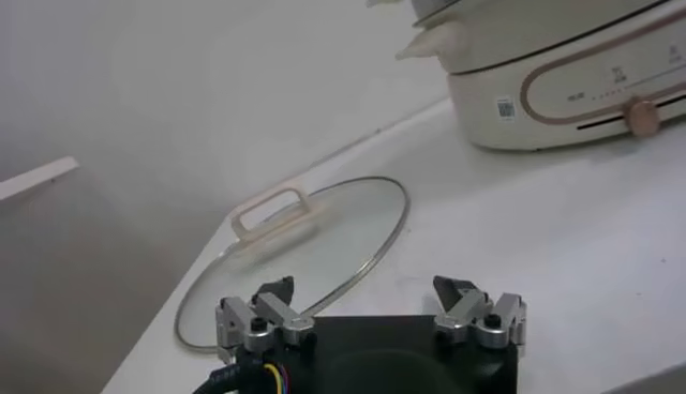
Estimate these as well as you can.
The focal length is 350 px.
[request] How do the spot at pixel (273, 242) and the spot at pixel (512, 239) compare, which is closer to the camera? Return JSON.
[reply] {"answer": "spot at pixel (512, 239)"}
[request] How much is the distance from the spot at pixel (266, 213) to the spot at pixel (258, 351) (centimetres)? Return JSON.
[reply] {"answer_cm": 45.8}
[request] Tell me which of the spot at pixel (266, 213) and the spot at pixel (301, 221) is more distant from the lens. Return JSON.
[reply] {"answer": "spot at pixel (266, 213)"}
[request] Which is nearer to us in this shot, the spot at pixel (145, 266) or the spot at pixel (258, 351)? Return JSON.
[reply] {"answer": "spot at pixel (258, 351)"}
